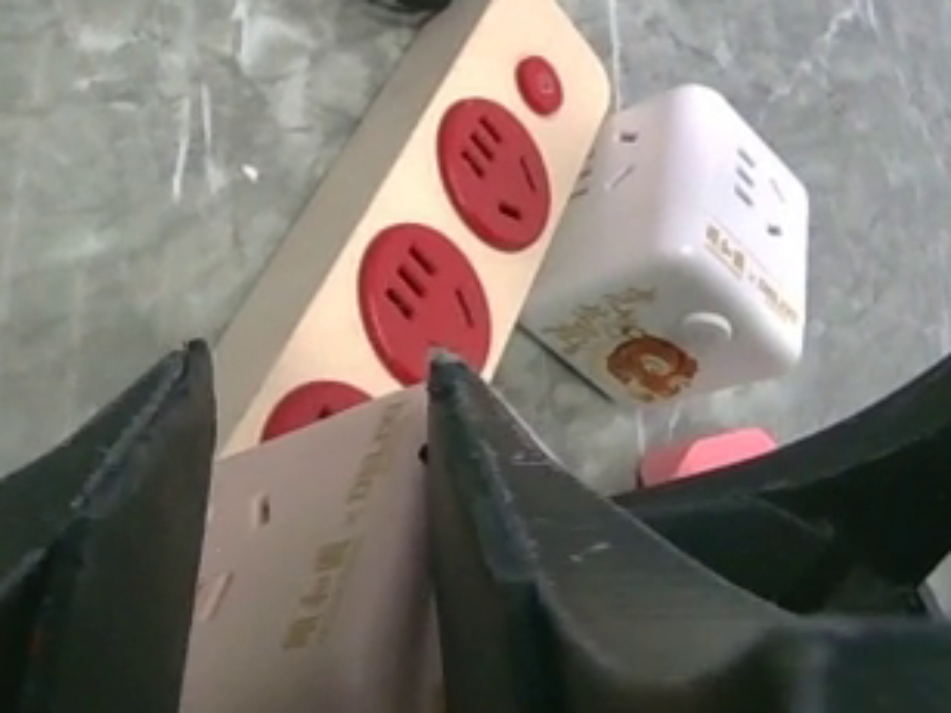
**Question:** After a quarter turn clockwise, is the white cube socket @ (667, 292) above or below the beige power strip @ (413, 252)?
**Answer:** Below.

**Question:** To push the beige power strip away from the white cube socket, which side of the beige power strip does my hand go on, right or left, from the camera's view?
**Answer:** Right.

